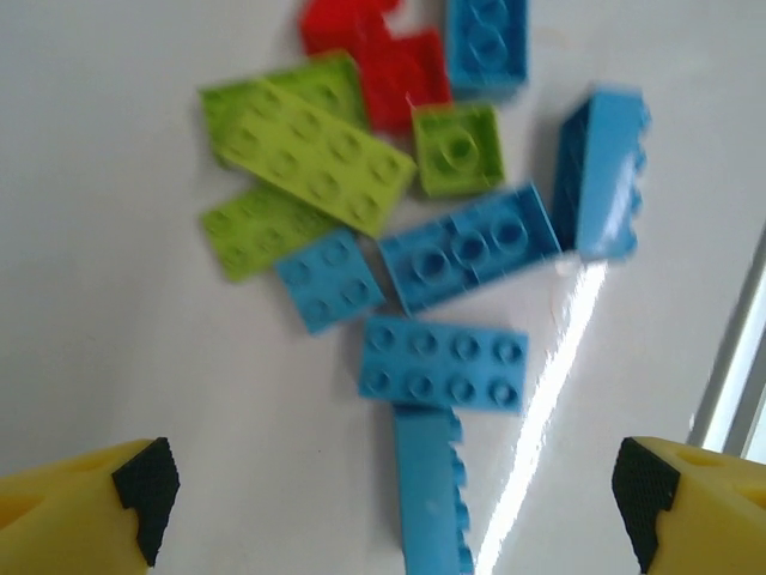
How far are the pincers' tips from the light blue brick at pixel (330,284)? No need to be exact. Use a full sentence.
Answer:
The distance separating the light blue brick at pixel (330,284) from the fingertips is 10 cm.
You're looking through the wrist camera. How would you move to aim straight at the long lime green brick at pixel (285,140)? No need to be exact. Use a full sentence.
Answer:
The planar move that aligns the end effector with the long lime green brick at pixel (285,140) is 4 cm left and 5 cm up.
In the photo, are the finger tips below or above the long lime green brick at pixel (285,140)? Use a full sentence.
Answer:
In the photo, the finger tips are below the long lime green brick at pixel (285,140).
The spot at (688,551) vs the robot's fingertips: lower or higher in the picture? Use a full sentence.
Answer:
The spot at (688,551) is lower in the picture.
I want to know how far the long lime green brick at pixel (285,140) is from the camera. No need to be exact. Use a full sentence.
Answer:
From where the picture was taken, the long lime green brick at pixel (285,140) is about 17 cm away.
